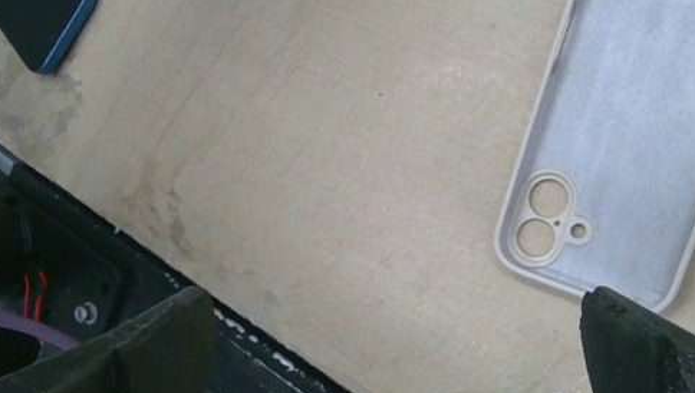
Work out which of the spot at pixel (108, 122) and the spot at pixel (428, 46) is closer to the camera.
spot at pixel (428, 46)
Now find how far the spot at pixel (428, 46) is from the spot at pixel (267, 289). In cm, please.
15
From the camera's point of view, which is nearer: the spot at pixel (371, 340) or the spot at pixel (573, 112)?
spot at pixel (573, 112)
Which object has the greater depth, the spot at pixel (45, 86) or the spot at pixel (267, 289)?
spot at pixel (45, 86)
Tell me how far it is between the spot at pixel (108, 122) and the spot at pixel (408, 228). In cm, please.
21
how far is it the spot at pixel (573, 112) to the spot at pixel (45, 86)
In cm, please.
34
Where along the depth axis is the spot at pixel (408, 228), counting from the camera? In cm, please.
29
